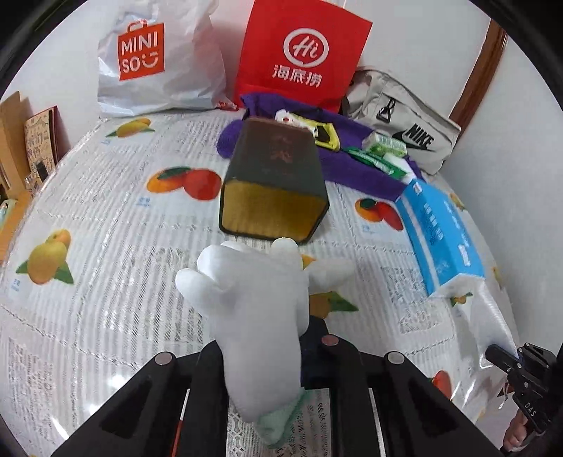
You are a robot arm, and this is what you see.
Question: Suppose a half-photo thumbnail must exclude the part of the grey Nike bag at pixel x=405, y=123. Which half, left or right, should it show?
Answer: left

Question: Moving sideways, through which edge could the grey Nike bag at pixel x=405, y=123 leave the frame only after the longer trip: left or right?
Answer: left

